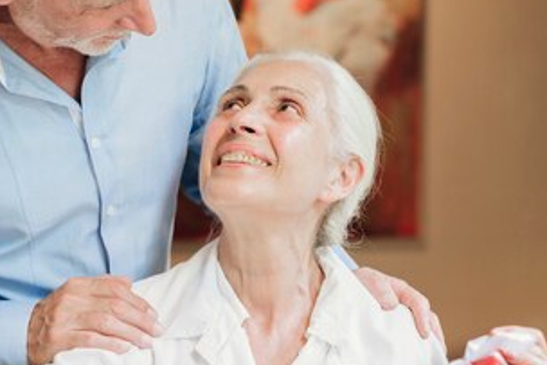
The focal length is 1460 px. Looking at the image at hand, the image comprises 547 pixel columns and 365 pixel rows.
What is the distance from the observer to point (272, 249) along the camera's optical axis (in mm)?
2201

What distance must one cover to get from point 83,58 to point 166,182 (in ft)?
0.83

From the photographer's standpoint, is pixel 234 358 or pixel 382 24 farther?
pixel 382 24

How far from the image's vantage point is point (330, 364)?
6.81ft

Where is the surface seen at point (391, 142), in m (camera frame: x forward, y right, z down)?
(6.44, 0.52, -0.17)

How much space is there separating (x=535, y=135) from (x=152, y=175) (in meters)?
4.14

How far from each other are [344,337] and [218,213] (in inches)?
10.3

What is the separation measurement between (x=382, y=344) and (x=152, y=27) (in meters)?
0.58

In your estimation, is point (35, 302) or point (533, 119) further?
point (533, 119)

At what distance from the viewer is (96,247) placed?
7.69 feet

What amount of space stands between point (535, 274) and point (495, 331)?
15.3 feet

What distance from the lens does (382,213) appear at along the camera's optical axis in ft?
21.1

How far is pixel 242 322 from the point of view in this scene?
214 centimetres

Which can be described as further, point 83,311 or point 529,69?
point 529,69

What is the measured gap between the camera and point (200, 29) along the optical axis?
2.55 meters

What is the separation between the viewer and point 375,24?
21.3 ft

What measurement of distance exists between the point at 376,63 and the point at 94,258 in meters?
4.24

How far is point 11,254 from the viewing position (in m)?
2.29

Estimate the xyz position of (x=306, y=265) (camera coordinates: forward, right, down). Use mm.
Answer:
(2252, 51, 128)

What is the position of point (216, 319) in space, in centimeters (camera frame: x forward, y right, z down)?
(211, -8, 20)

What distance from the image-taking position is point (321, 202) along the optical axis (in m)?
2.30
